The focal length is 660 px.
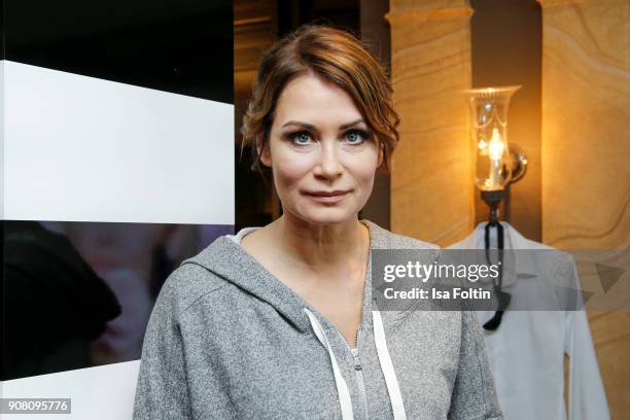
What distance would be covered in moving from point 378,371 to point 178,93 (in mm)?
699

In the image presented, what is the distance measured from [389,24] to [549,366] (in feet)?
5.35

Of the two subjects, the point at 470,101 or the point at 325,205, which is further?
the point at 470,101

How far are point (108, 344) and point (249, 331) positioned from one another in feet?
0.96

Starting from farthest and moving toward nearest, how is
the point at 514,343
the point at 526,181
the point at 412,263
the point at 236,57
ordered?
the point at 236,57
the point at 526,181
the point at 514,343
the point at 412,263

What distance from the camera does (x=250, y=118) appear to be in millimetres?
1232

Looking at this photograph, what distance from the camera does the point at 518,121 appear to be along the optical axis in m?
2.68

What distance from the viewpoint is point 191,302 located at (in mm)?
1135

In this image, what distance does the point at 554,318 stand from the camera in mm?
2199

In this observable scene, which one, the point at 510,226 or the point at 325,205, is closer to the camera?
the point at 325,205

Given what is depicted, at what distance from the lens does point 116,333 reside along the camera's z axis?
1.24m

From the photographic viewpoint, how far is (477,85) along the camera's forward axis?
110 inches

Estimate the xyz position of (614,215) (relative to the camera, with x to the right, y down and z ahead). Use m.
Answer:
(1.11, 0.02, 2.47)

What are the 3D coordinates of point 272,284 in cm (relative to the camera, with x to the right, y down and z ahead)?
(-8, 13, 117)

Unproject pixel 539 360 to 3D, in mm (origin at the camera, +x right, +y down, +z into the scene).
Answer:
(754, 506, 2223)

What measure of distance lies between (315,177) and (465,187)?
175 centimetres

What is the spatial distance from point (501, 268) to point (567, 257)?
0.22 meters

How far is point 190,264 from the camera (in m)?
1.19

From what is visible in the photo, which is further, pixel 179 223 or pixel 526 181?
pixel 526 181

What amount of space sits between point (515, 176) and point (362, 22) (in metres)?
1.04

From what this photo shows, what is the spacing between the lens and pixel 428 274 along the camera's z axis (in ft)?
4.33

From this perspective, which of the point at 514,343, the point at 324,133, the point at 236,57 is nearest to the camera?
the point at 324,133

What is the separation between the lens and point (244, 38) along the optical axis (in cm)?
367
